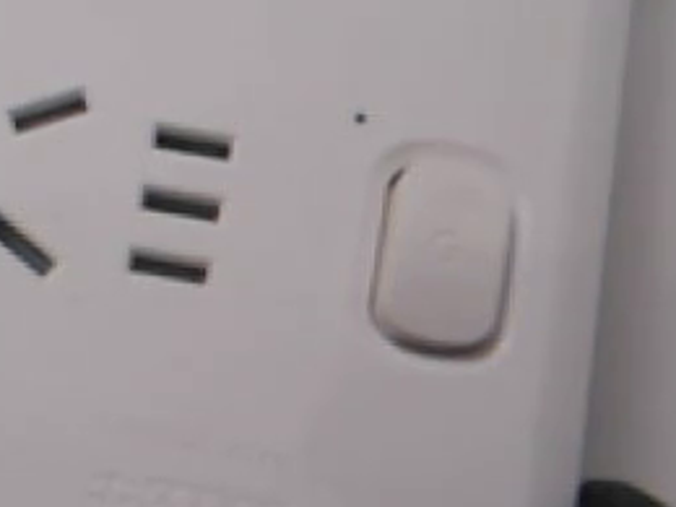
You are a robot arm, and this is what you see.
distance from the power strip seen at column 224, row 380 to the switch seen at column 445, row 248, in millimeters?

Roughly 24 millimeters in a straight line.

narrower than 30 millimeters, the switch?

yes

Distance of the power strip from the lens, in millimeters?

About 112 millimeters from the camera.

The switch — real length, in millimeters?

Around 19 millimeters, longest side.

